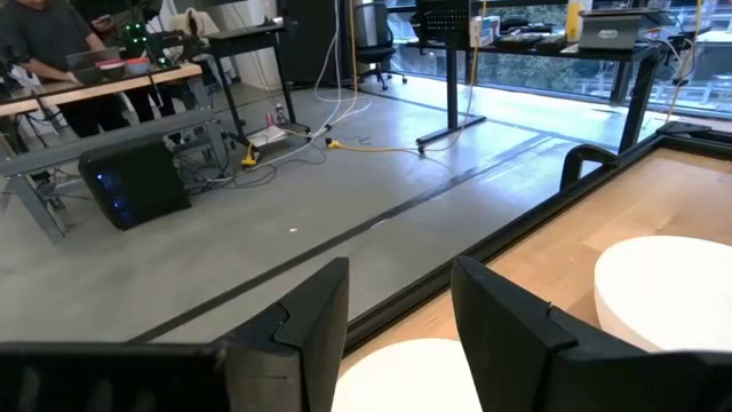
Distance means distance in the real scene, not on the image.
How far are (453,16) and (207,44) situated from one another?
1.818 metres

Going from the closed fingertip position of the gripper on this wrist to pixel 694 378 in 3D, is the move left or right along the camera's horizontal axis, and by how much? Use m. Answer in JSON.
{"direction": "right", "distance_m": 0.021}

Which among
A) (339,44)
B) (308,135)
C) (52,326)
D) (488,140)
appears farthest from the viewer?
(339,44)

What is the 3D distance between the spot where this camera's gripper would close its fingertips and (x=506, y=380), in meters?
0.043

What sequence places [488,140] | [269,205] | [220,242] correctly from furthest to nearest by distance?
1. [488,140]
2. [269,205]
3. [220,242]

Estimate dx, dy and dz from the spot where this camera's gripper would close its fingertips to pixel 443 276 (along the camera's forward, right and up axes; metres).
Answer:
(0.296, 0.071, -0.054)

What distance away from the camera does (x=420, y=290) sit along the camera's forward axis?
0.390 m

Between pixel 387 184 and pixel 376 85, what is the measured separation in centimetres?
284.1

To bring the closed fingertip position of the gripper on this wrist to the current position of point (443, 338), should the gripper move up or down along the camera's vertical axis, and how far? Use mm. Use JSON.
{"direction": "down", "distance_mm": 102}

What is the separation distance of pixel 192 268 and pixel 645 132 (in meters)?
2.949

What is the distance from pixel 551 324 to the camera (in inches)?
2.58

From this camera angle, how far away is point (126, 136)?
255.3 cm

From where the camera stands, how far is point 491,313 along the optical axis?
0.077m

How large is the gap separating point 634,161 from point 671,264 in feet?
1.094

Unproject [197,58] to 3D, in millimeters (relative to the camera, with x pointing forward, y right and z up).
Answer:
(2954, -1384, 1213)

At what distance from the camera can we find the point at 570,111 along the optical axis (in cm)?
330.8

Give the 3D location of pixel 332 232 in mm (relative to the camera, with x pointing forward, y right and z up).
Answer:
(2144, -215, -133)

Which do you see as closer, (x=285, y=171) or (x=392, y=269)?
(x=392, y=269)

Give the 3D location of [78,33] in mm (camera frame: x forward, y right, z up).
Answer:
(2839, -2257, 1364)

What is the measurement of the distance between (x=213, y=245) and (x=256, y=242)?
27.5 centimetres

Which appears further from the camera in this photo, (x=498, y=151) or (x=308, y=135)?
(x=308, y=135)

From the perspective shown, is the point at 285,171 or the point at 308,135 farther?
the point at 308,135

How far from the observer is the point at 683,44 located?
1.793 meters

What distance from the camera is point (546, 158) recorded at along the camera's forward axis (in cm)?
259.4

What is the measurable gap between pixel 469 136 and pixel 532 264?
9.391 feet

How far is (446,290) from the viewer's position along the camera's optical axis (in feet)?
1.309

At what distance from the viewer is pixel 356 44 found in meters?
4.920
